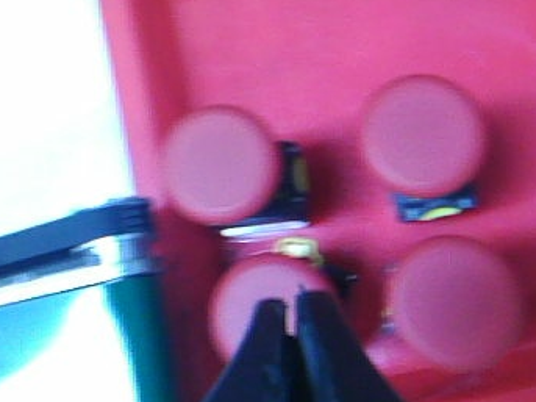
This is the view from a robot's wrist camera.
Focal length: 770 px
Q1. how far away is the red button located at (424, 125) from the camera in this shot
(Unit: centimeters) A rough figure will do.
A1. 23

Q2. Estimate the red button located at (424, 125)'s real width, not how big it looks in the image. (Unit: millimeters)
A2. 36

